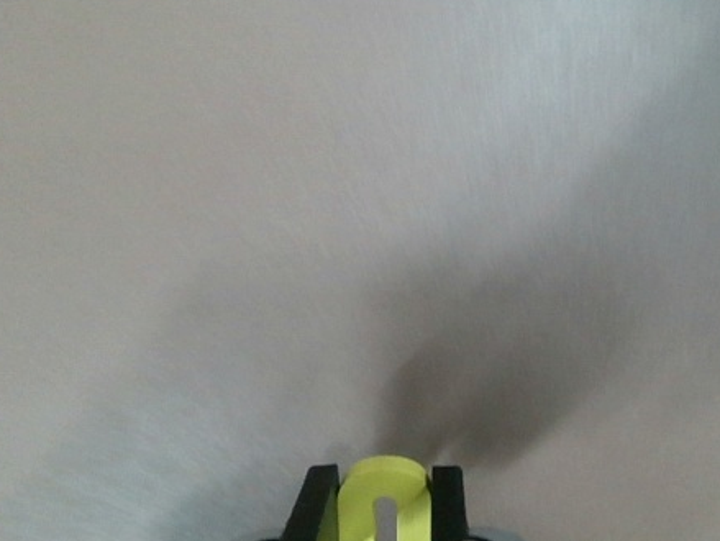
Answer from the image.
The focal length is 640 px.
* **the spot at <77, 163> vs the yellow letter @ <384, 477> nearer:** The yellow letter @ <384, 477>
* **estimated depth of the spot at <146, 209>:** 19 cm
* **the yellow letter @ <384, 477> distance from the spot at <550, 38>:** 12 cm
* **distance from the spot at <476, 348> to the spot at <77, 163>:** 13 cm
